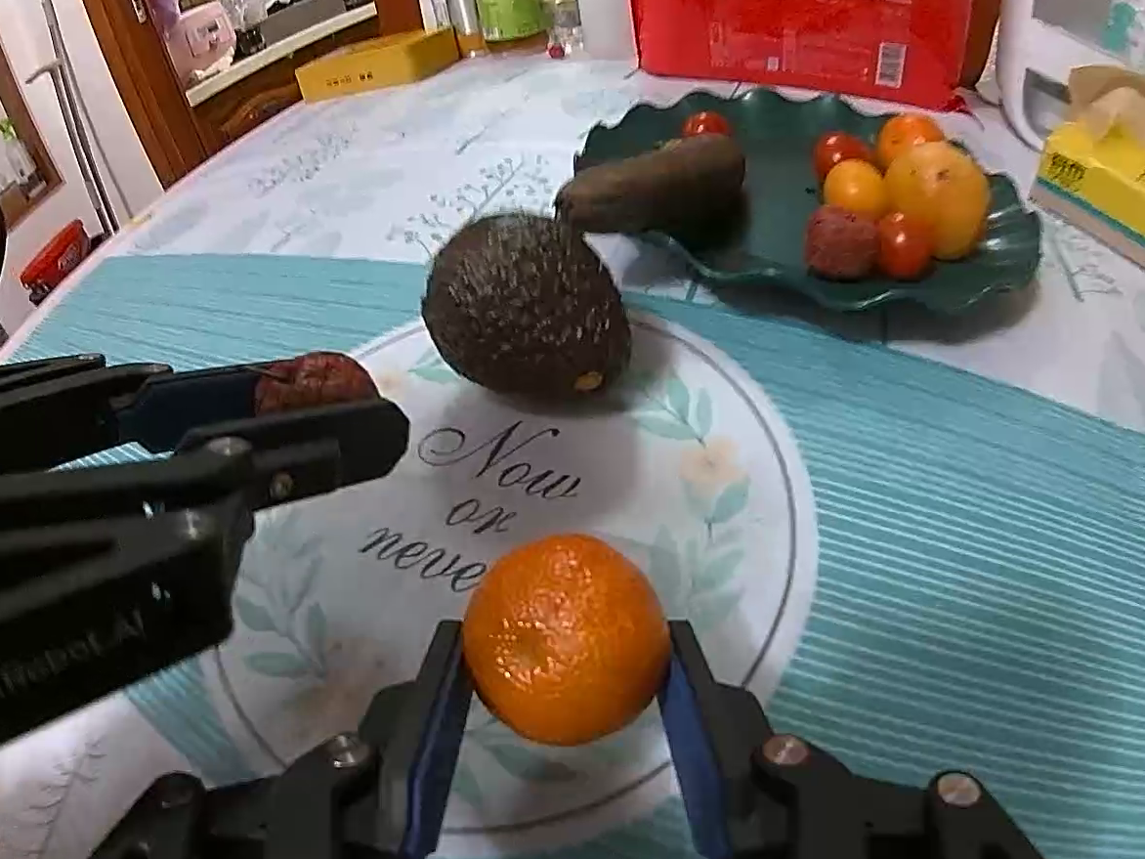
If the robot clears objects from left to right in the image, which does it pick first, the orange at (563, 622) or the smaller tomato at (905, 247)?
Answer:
the orange
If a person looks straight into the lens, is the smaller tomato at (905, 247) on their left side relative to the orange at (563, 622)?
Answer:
yes
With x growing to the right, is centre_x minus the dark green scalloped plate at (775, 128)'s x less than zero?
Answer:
yes
